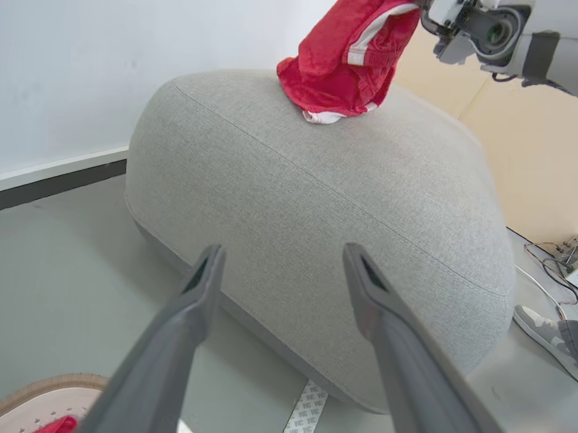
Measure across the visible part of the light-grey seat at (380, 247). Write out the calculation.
True span ~ 50.7 cm
Edges: (176, 78), (495, 343)
Span in the image = sqrt((495 - 176)**2 + (343 - 78)**2) = 415 px
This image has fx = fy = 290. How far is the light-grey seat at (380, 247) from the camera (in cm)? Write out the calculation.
Depth = focal length * true span / span in the image = 290 * 50.7 / 415 = 35.4 cm
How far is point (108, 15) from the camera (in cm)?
47.0
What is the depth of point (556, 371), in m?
0.76
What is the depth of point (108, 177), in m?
0.66
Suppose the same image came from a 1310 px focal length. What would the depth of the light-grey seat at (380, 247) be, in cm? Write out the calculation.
Depth = focal length * true span / span in the image = 1310 * 50.7 / 415 = 160.0 cm
